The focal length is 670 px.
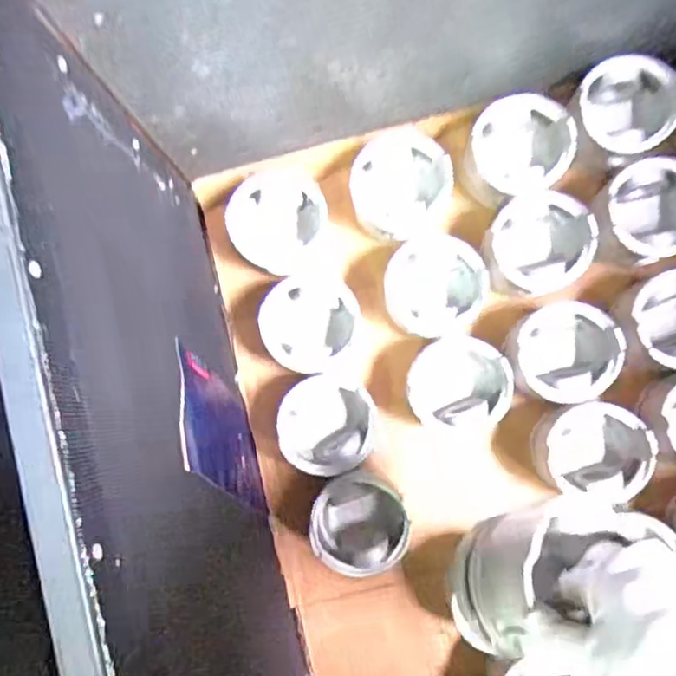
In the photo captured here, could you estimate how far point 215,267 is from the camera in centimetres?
79.2

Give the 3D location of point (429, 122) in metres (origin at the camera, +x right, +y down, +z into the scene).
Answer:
(0.105, -0.248, 0.765)

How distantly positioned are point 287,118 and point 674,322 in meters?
0.481

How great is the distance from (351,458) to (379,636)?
0.232 meters

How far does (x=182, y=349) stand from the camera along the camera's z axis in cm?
62.3

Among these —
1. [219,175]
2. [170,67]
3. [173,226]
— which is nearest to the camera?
[170,67]

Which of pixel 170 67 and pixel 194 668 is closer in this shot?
pixel 194 668

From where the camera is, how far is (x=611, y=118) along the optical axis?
742 mm

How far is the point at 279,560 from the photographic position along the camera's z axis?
2.497ft

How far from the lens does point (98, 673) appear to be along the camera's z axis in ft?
1.023

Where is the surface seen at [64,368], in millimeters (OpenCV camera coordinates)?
(-147, 17, 358)

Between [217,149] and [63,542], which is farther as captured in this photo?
[217,149]

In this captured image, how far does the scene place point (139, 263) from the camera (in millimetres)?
539

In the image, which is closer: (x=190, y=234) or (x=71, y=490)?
(x=71, y=490)

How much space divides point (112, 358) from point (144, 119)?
10.34 inches

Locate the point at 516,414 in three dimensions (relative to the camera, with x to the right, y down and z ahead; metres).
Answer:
(0.203, 0.087, 0.754)

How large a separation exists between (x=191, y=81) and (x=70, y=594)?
42.1 cm

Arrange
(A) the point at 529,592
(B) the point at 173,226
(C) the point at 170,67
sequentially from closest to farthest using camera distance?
(A) the point at 529,592 → (C) the point at 170,67 → (B) the point at 173,226

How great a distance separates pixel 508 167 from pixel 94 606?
0.588 meters

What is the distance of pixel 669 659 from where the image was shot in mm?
338

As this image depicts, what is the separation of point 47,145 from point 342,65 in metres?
0.312

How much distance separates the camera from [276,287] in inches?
28.49

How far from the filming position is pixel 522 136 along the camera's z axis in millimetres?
733
